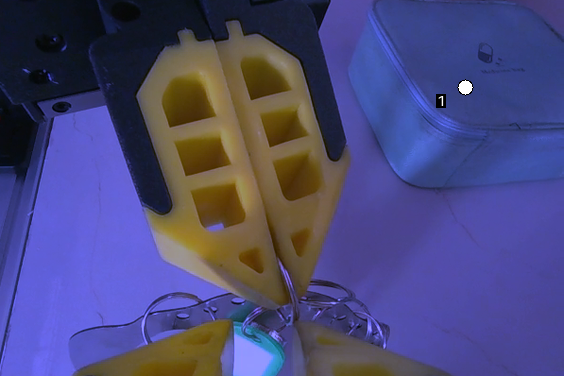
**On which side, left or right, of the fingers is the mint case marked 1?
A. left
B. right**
B

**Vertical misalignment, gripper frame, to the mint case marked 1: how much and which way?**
Up: 0.5 inches.

